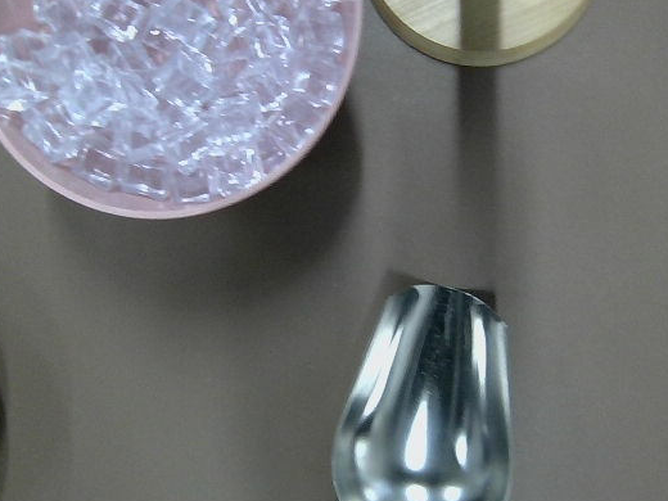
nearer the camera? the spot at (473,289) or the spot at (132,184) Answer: the spot at (132,184)
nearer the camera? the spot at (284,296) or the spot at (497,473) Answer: the spot at (497,473)
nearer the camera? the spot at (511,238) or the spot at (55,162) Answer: the spot at (55,162)
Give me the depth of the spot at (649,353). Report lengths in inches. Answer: 13.8 inches
